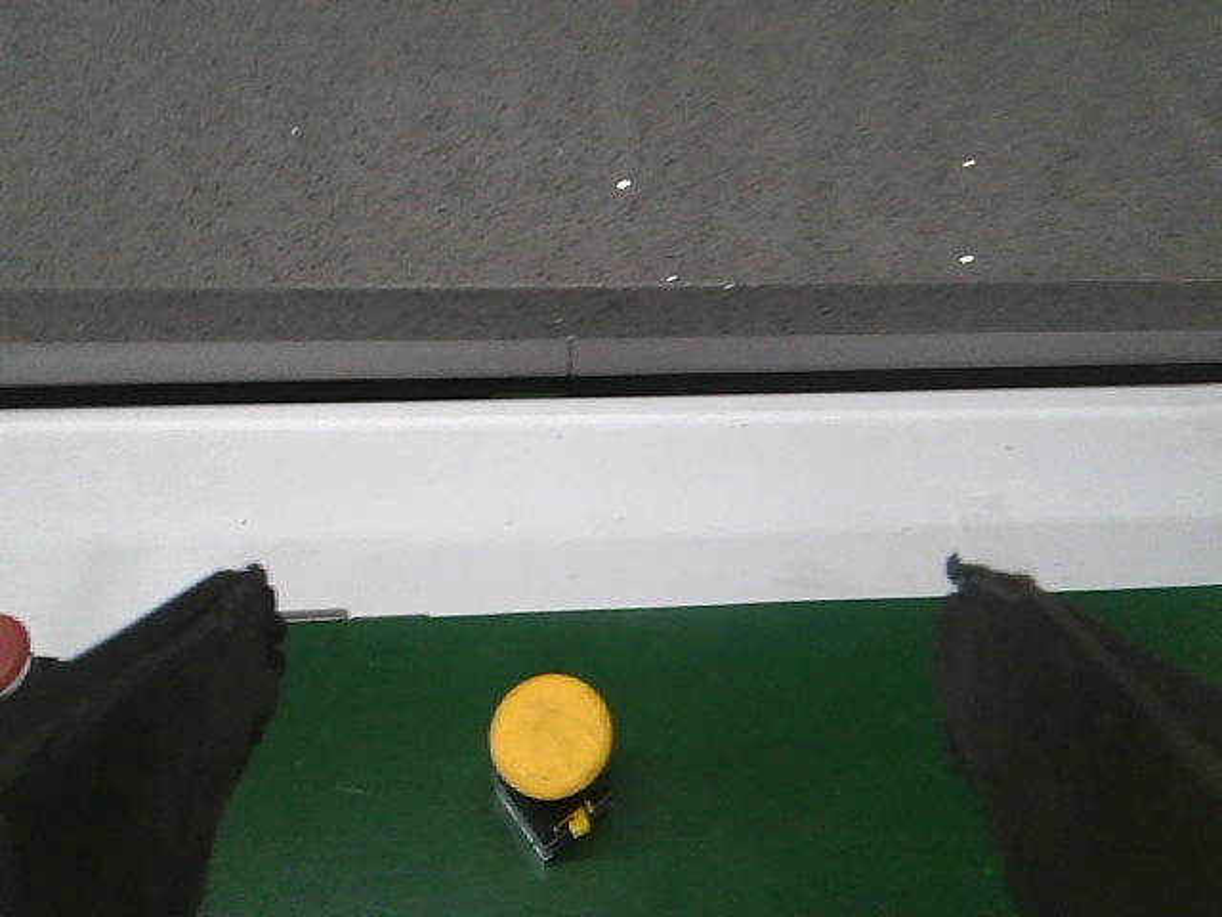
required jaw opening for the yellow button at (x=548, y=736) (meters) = 0.039
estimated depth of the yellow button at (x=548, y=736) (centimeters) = 29.8
